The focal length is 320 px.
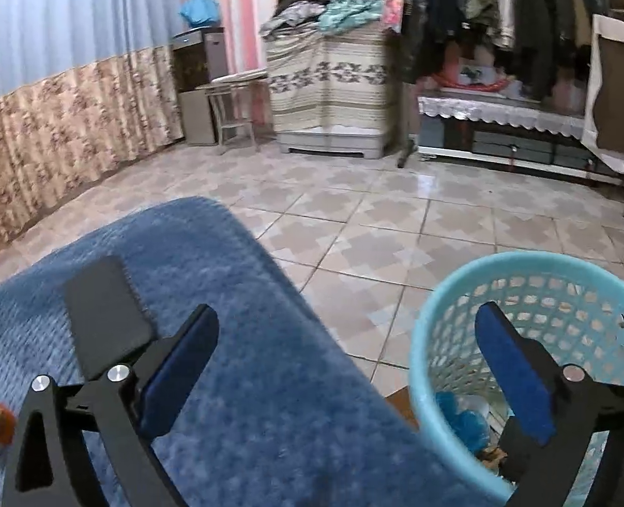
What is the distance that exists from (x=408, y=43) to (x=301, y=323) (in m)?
1.615

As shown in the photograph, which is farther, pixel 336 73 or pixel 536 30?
pixel 336 73

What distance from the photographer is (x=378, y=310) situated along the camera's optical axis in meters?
0.900

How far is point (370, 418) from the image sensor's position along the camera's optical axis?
0.176m

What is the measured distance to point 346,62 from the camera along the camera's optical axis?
1.568 m

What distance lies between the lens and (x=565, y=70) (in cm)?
124.1

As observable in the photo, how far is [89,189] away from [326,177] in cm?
192.9

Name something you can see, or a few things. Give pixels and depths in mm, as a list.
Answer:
- black phone (105,316): 237 mm
- crumpled blue plastic bag (459,414): 272 mm
- blue blanket (252,406): 185 mm

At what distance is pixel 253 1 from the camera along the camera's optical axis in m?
1.943

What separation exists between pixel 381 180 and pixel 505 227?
27.76 inches

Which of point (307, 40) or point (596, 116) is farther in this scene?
point (307, 40)

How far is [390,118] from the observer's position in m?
1.788

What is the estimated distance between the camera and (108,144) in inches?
83.05

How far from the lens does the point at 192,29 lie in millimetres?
2017

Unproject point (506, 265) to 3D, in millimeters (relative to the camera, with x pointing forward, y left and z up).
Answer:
(262, -182, -16)

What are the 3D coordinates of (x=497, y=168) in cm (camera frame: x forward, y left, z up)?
(161.2, -109.3, 48.5)

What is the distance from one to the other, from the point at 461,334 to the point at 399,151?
6.203 feet
